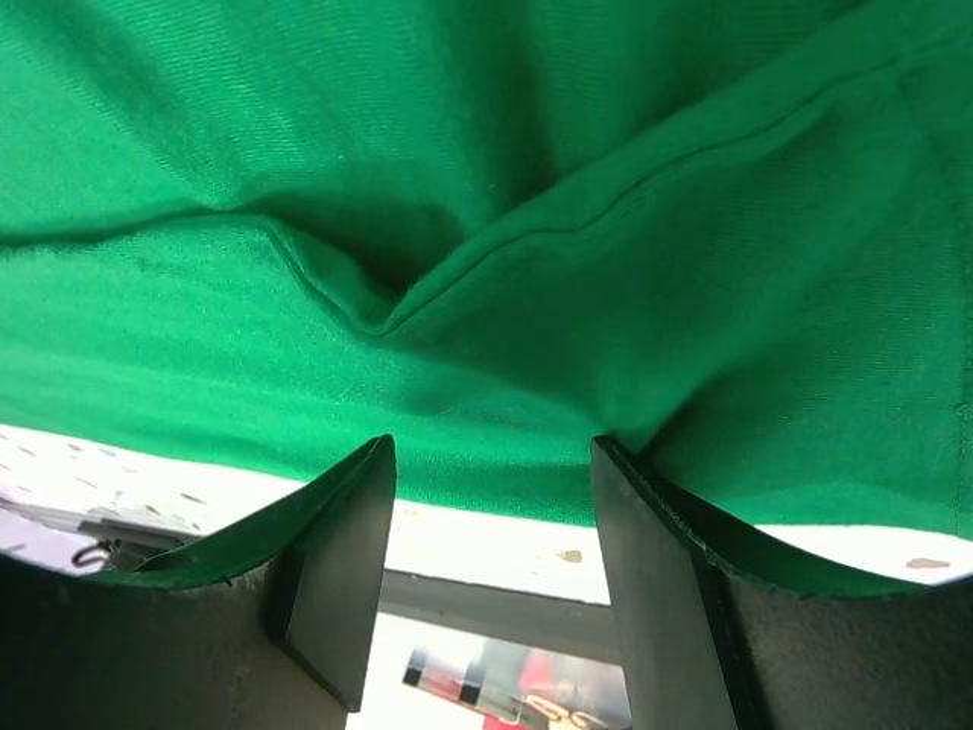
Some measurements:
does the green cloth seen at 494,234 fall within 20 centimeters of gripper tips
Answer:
Yes.
